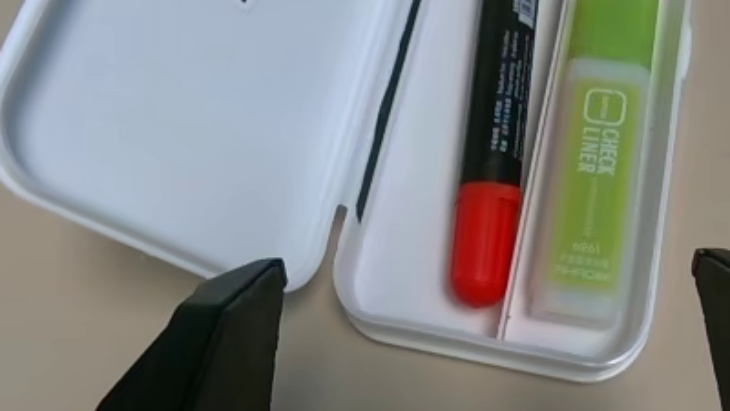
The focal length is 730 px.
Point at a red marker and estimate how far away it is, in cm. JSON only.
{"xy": [495, 114], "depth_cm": 20.8}
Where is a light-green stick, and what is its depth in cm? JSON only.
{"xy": [601, 139], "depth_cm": 20.6}
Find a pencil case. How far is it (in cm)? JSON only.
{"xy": [218, 15], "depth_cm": 18.4}
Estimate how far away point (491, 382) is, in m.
0.19
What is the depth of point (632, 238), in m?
0.20
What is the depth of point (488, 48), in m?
0.22
